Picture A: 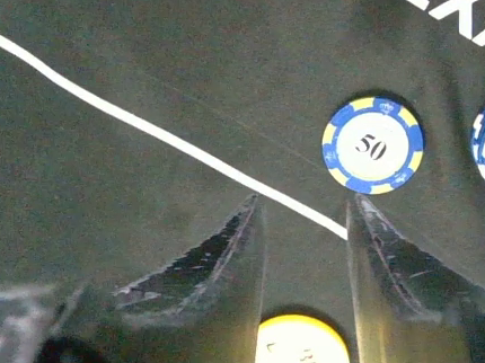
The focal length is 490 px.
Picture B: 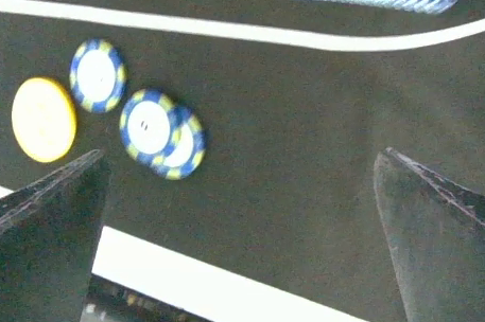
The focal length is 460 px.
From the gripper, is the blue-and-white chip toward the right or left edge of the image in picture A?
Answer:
right
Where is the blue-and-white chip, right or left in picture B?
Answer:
left
